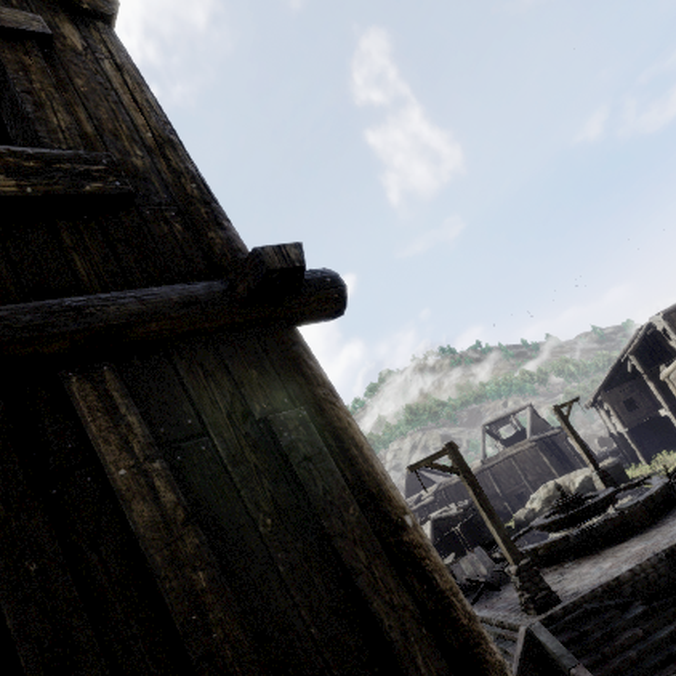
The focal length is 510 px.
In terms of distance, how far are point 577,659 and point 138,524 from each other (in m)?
12.9

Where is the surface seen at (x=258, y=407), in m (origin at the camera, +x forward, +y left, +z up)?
(2.36, 0.38, -0.34)

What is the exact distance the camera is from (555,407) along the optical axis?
26.3 metres

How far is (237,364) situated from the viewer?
2.44m

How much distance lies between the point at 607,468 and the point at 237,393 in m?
37.5

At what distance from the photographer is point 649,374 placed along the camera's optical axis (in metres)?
37.4

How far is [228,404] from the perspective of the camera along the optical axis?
229 centimetres

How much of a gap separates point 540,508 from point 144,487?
37930mm

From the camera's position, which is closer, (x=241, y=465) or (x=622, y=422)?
(x=241, y=465)

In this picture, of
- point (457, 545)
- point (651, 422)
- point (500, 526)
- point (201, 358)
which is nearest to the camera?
point (201, 358)

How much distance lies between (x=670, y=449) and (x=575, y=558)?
96.8 feet

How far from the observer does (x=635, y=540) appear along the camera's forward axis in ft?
50.4

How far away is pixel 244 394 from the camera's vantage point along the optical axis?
2.36 metres

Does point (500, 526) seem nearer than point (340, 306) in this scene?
No

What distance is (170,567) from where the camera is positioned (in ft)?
5.60

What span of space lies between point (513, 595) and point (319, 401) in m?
15.9

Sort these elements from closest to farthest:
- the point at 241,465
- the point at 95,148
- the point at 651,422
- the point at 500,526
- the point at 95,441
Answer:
the point at 95,441
the point at 241,465
the point at 95,148
the point at 500,526
the point at 651,422

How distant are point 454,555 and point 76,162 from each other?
109 feet

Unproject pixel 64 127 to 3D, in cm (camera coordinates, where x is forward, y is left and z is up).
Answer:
(276, 147, 109)

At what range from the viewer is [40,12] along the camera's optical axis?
3.33 metres

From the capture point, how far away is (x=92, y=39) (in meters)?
3.40

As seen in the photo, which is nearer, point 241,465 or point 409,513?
point 241,465

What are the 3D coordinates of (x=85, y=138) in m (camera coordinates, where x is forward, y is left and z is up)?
(2.85, 1.39, 1.06)
